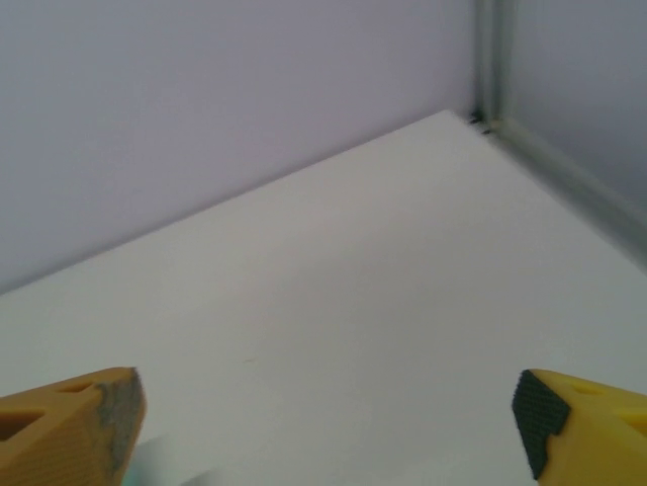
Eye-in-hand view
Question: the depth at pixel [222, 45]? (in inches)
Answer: Somewhere near 15.4 in.

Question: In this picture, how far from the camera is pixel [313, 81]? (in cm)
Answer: It's roughly 44.6 cm from the lens.

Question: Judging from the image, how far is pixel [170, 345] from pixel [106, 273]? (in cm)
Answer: Just about 16.1 cm.

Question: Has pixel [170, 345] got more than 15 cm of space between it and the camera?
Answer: Yes.

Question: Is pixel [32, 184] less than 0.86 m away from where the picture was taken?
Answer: Yes.

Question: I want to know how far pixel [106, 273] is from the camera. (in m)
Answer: Looks like 0.459 m.

